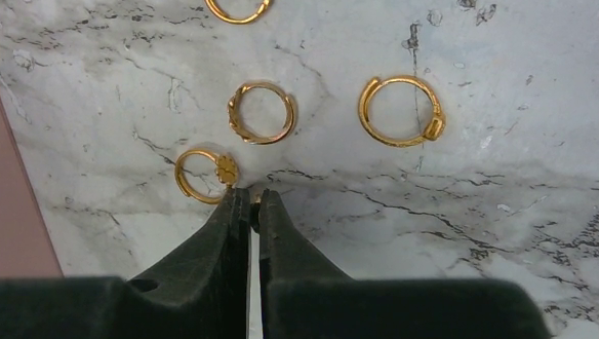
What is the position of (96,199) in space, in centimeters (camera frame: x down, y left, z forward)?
(1.2, 7.9, 16.9)

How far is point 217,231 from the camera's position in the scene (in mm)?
102

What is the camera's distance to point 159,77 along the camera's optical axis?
0.143 metres

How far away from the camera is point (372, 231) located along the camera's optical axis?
151 mm

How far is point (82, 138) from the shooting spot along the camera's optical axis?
159 mm

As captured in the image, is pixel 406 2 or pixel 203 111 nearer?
pixel 406 2

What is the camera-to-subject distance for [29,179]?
6.76 inches

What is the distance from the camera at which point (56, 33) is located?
14.3 cm

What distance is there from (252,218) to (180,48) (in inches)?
2.33

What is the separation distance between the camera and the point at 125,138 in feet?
0.508

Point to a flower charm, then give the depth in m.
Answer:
(206,176), 0.155 m

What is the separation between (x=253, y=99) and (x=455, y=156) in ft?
0.209

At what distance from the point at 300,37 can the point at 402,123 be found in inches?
1.56

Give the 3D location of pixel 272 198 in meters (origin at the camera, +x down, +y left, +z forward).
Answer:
(0.008, 0.008, 0.131)

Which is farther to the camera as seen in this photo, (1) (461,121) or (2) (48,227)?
(2) (48,227)

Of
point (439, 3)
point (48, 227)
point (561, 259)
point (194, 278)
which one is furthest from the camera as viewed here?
point (48, 227)

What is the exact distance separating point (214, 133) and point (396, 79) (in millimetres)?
61

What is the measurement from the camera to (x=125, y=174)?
0.161 meters
